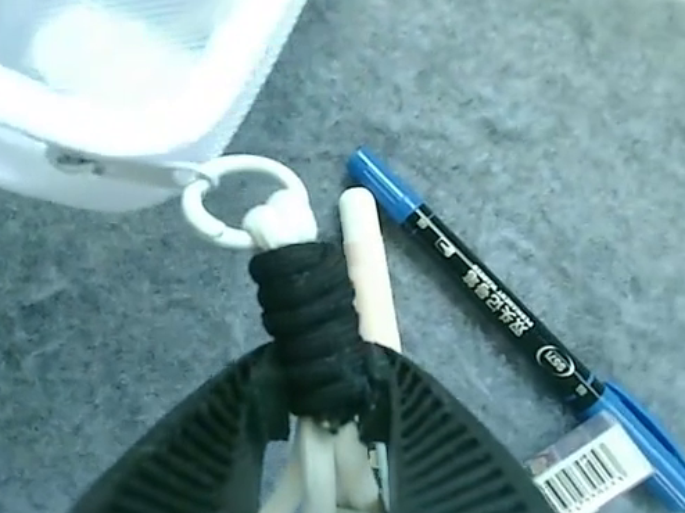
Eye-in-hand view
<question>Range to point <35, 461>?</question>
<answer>Point <35, 461> sits about 181 mm away.</answer>
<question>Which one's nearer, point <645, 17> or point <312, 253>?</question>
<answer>Point <312, 253> is nearer.</answer>
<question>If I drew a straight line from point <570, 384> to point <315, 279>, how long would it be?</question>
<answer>Around 98 mm.</answer>
